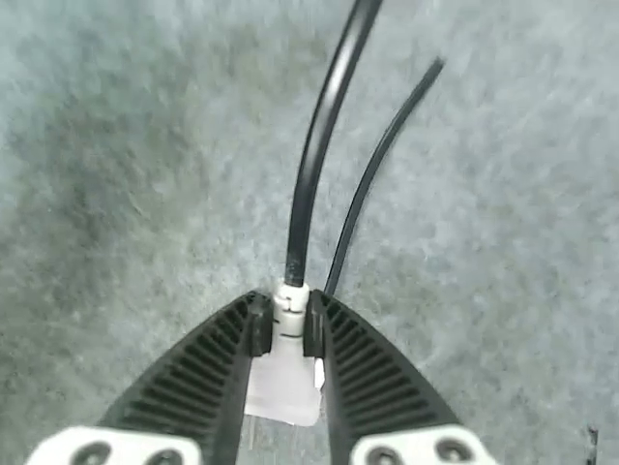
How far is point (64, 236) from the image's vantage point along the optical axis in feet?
0.663

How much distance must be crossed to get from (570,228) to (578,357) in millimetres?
72

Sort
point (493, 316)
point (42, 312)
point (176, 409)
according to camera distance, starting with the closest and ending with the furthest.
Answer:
point (176, 409) < point (42, 312) < point (493, 316)

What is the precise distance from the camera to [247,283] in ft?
0.706

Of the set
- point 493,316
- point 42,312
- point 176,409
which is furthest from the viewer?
point 493,316

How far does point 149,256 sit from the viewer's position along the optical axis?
0.208 metres

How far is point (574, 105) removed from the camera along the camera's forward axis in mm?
230

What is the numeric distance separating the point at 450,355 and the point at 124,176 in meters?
0.186

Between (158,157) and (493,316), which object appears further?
(493,316)

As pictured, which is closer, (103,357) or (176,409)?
(176,409)

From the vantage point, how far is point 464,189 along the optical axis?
0.741ft

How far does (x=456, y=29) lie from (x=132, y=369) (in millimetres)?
229

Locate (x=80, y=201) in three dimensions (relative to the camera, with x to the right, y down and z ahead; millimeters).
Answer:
(-110, -14, 202)

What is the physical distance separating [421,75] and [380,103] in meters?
0.025

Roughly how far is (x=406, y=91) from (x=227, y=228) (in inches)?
4.38

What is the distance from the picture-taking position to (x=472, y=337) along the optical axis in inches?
9.14

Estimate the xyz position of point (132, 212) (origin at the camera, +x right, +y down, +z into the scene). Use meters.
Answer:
(-0.088, -0.010, 0.205)

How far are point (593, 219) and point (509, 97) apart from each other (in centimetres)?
8.1

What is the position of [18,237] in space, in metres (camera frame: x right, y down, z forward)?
(-0.137, 0.002, 0.200)

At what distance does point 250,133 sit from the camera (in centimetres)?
20.9

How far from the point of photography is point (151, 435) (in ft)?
0.245

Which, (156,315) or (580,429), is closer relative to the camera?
(156,315)

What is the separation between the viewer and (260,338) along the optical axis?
0.114m
